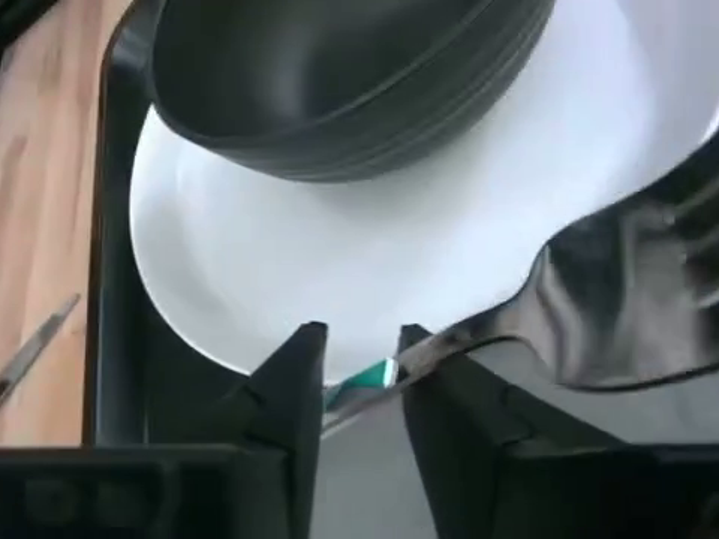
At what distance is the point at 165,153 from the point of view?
0.264m

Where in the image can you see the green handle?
(364, 379)

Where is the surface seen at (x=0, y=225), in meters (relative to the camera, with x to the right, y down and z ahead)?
(-0.301, -0.037, 0.384)

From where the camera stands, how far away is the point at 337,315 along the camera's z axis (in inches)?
7.44

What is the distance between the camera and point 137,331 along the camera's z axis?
0.246m

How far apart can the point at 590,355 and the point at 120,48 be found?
375 mm

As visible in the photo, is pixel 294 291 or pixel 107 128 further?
pixel 107 128

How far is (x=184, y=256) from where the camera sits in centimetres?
23.5

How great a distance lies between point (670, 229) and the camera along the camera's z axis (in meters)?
0.099

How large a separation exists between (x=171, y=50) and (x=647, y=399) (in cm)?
19.7

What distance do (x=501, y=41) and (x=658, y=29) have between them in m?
0.077

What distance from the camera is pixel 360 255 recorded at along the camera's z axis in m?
0.196

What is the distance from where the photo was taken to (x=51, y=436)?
0.255m

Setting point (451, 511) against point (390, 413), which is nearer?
point (451, 511)

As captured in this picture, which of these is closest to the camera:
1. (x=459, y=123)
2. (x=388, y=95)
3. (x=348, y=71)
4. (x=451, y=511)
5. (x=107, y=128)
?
(x=451, y=511)

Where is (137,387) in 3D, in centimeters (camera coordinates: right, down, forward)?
(-10.9, 5.8, 23.1)

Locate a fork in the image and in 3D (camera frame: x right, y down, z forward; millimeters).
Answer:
[626, 301], at (50, 6, 94)

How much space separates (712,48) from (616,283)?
0.311 feet

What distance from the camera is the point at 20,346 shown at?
0.990 ft
